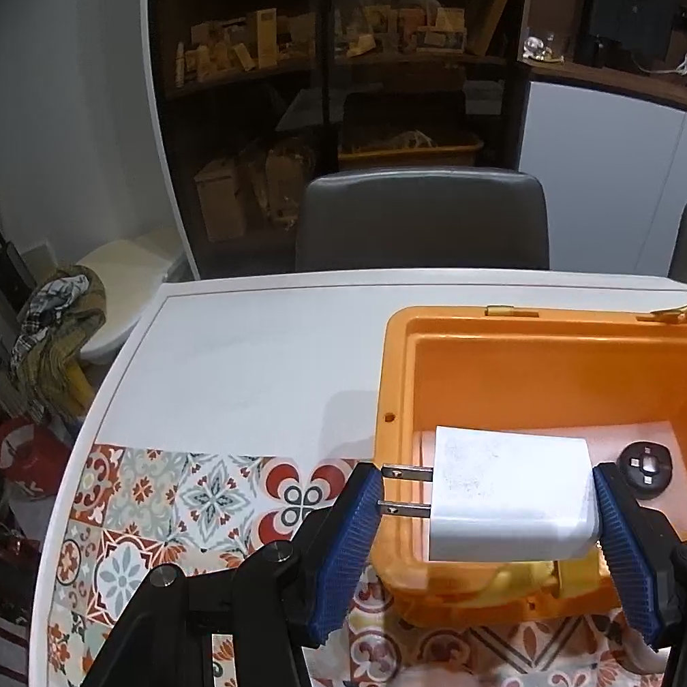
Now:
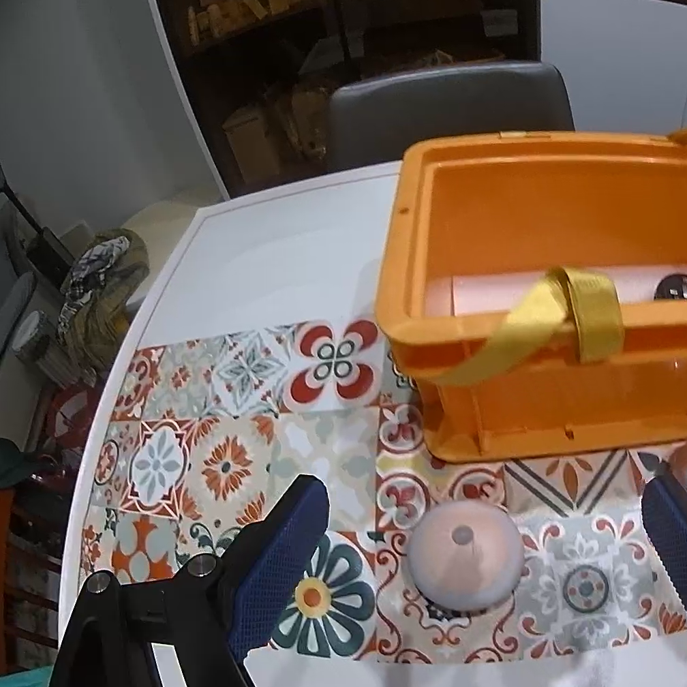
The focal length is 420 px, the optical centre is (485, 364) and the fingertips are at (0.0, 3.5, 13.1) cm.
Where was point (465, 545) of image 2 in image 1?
out of view
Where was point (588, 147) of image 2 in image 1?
[574, 327]
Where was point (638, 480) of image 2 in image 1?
[591, 640]
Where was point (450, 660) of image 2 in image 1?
out of view
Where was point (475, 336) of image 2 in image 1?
[470, 589]
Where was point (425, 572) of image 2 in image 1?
out of view
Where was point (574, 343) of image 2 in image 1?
[555, 589]
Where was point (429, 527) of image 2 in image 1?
[402, 685]
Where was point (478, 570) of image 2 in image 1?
out of view
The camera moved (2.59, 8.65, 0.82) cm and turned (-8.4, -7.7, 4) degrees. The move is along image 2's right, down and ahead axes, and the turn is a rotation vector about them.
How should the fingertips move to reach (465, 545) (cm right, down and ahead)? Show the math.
In image 1: out of view, so can't triangulate
Estimated depth ≈ 22.9 cm
Right of the camera ≈ -1.1 cm
Down from the camera ≈ 10.5 cm
Offset = (right, down, depth) − fingertips = (-1.1, 10.5, 22.9) − (0.0, 3.5, 13.1) = (-1.1, 7.0, 9.8) cm
Would the fingertips close on that exact spot? no
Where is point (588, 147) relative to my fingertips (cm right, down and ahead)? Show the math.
In image 1: (574, 327)
Lens distortion: too large to triangulate
Estimated depth ≈ 28.0 cm
Right of the camera ≈ 7.8 cm
Down from the camera ≈ -16.4 cm
Offset = (right, down, depth) − fingertips = (7.8, -16.4, 28.0) − (0.0, 3.5, 13.1) = (7.8, -19.9, 14.9) cm
Would the fingertips close on that exact spot? no
